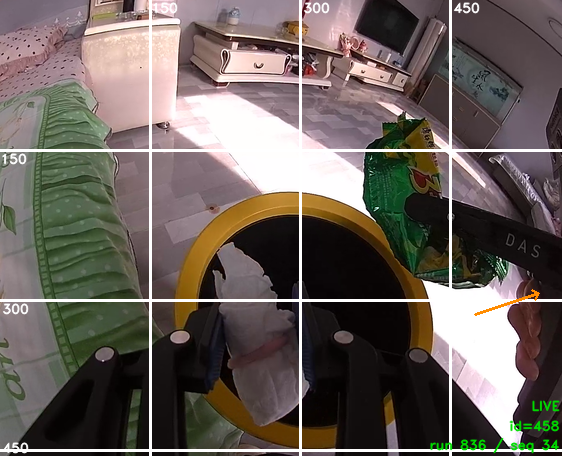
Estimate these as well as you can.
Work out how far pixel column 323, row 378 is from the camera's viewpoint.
6 cm
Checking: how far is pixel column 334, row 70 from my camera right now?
292 cm
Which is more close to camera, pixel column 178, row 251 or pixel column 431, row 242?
pixel column 431, row 242
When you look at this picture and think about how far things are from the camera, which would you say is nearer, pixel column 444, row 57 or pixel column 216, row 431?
pixel column 216, row 431
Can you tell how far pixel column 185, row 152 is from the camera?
111 cm
